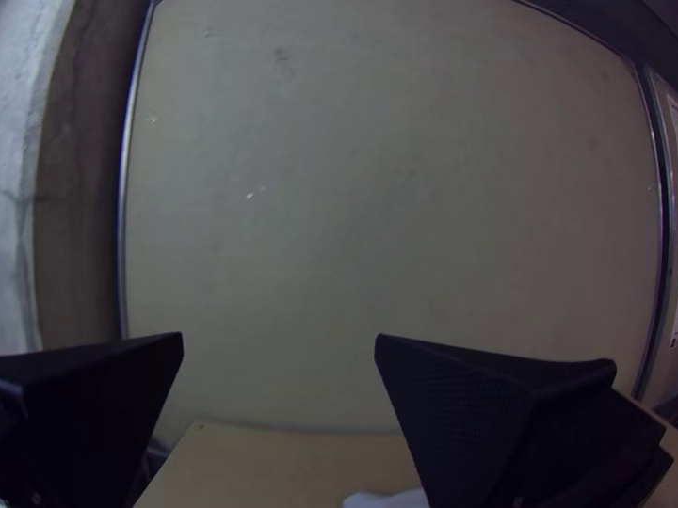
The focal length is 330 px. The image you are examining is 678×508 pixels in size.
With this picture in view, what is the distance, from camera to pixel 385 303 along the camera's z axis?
611 mm

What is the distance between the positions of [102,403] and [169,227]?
2.028ft

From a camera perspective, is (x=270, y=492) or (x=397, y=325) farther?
(x=397, y=325)

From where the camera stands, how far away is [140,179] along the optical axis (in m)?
0.584

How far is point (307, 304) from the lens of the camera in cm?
60.5

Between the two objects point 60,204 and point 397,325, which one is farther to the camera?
point 397,325

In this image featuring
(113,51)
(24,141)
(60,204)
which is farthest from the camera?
(113,51)

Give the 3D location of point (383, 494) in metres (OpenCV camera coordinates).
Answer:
(0.092, 0.383, 0.417)

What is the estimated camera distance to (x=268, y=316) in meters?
0.602

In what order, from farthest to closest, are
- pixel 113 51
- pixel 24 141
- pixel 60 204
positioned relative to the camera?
1. pixel 113 51
2. pixel 60 204
3. pixel 24 141

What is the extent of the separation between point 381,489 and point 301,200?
0.533m

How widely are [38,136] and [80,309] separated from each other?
0.336m

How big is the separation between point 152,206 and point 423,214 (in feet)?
1.786

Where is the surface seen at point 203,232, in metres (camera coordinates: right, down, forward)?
(-0.260, -0.042, 0.592)

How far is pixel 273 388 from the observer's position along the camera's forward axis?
0.608 metres

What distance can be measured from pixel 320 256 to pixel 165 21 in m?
0.705

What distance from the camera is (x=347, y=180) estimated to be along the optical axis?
0.601 metres

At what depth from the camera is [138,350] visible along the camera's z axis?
0.218 ft

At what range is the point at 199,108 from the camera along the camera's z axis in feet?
1.916

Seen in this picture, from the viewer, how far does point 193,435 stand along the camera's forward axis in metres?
0.518

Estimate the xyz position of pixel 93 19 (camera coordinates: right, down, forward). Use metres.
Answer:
(-0.452, -0.482, 0.374)

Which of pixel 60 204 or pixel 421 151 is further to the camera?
pixel 421 151

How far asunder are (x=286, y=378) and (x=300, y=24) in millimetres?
758
